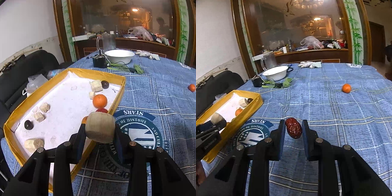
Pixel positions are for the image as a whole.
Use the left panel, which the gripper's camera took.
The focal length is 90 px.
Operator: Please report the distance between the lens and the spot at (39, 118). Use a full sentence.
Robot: Along the camera's viewing axis, the spot at (39, 118) is 0.20 m out.
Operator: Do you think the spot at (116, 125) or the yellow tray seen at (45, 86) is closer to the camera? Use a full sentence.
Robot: Between the yellow tray seen at (45, 86) and the spot at (116, 125), the nearer to the camera turns out to be the spot at (116, 125).
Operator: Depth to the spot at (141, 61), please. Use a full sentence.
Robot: The camera is separated from the spot at (141, 61) by 0.45 m.
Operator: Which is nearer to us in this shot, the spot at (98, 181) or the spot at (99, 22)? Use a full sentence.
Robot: Comparing the spot at (98, 181) with the spot at (99, 22), the nearer to the camera is the spot at (98, 181).
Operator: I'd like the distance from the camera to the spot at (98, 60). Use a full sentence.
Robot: From the viewpoint of this photo, the spot at (98, 60) is 0.38 m away.
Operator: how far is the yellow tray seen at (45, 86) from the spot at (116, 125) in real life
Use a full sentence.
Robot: The distance separating the spot at (116, 125) and the yellow tray seen at (45, 86) is roughly 0.27 m.
